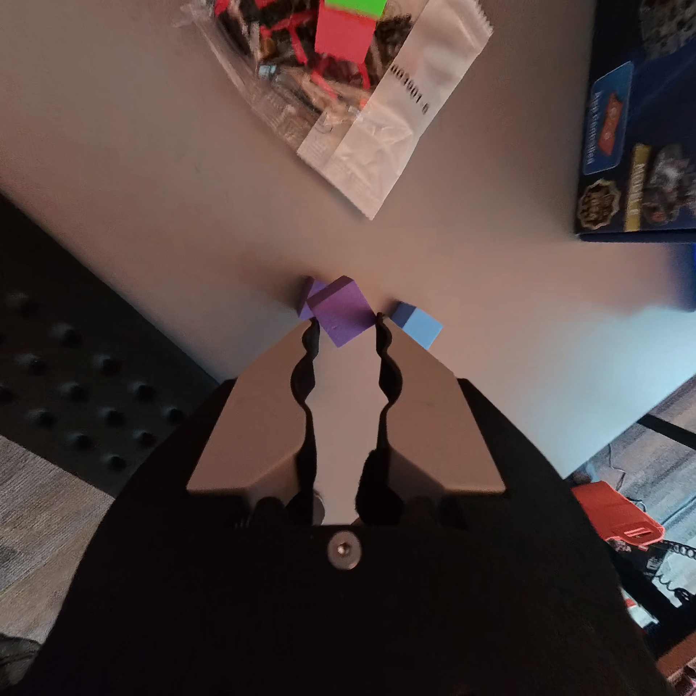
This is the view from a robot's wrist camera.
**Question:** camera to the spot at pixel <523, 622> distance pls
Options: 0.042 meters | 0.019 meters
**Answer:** 0.042 meters

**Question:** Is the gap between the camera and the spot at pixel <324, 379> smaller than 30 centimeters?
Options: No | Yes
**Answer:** Yes

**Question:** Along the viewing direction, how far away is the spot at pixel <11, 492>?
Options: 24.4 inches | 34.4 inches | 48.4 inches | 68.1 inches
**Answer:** 34.4 inches

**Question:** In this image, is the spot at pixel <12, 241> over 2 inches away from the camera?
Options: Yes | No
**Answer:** Yes

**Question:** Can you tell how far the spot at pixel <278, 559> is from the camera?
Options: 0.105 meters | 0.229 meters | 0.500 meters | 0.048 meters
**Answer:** 0.048 meters

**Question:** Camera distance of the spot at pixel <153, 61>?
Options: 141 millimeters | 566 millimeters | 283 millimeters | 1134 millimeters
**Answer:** 141 millimeters

